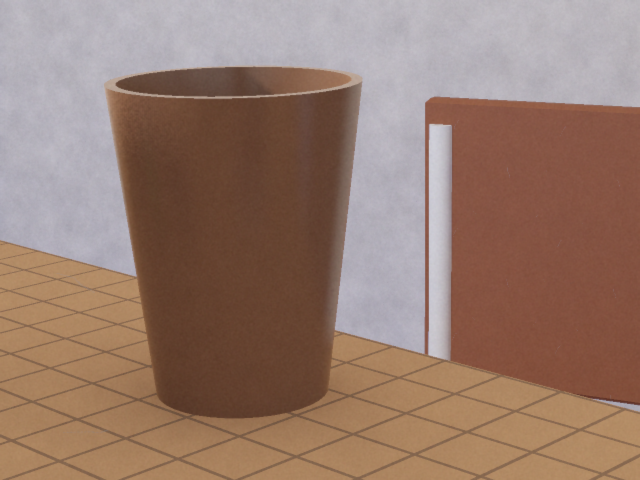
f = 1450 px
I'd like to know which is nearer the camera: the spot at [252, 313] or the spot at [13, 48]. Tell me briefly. The nearer one is the spot at [252, 313].
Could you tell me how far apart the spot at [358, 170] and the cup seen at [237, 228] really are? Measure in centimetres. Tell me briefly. ~218.2 cm
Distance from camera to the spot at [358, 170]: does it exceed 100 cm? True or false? True.
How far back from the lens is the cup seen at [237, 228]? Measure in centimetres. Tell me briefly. I'd say 36.7 cm.
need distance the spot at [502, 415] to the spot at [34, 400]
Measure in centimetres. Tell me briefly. The distance is about 12.9 cm.
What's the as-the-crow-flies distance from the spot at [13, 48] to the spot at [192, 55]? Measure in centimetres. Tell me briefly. It comes to 40.9 cm.
